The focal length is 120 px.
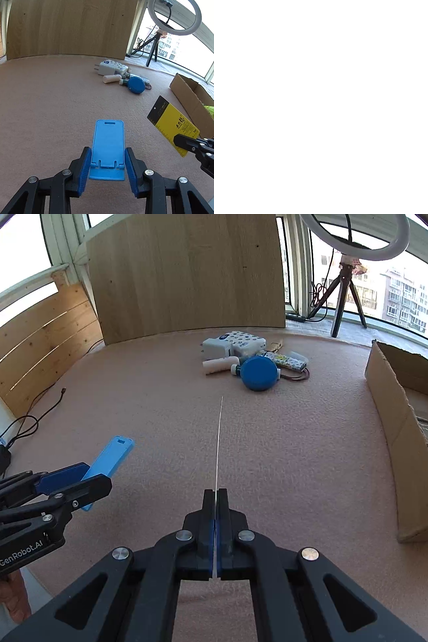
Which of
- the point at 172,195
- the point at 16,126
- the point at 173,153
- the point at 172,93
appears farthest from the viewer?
the point at 172,93

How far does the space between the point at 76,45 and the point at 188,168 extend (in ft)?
1.749

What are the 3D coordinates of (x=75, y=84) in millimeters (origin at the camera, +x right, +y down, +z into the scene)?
(-79, -57, 280)

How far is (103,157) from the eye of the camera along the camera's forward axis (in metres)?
0.110

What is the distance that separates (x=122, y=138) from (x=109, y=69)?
0.783 ft

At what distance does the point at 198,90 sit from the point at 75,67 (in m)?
0.498

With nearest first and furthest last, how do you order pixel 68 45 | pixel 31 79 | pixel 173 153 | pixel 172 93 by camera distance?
pixel 173 153 → pixel 31 79 → pixel 172 93 → pixel 68 45

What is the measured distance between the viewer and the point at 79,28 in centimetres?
37.9

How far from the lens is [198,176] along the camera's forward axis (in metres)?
0.153

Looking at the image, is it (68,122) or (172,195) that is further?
(68,122)

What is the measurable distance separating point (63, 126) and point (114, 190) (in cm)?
12.9

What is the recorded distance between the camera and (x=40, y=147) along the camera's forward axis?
0.149m

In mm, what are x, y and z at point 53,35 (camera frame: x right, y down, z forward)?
(-211, -293, 369)

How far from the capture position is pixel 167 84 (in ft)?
1.342

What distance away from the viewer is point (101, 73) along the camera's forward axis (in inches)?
12.98

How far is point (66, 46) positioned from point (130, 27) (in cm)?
27.8

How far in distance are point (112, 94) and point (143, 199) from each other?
22.6 centimetres

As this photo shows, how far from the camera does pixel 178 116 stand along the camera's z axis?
0.151 m

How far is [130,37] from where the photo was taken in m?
0.519

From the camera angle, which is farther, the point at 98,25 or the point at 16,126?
the point at 98,25

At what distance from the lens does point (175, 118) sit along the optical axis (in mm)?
156

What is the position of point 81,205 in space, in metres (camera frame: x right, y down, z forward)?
(-0.033, 0.122, 0.104)
